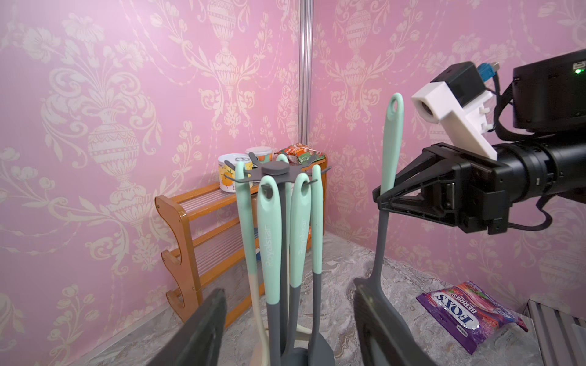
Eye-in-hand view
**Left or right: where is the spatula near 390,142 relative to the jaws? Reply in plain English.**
Right, no doubt.

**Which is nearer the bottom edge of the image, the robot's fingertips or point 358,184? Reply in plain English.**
The robot's fingertips are closer to the bottom edge than point 358,184.

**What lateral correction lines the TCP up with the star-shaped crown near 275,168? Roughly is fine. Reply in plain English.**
About 14 millimetres to the left.

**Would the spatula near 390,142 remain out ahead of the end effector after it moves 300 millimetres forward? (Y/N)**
N

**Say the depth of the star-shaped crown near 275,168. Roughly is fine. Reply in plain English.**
Roughly 182 millimetres.

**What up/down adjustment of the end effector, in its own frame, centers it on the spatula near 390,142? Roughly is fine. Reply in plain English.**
It's 24 millimetres up.

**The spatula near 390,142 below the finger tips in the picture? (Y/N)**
N.

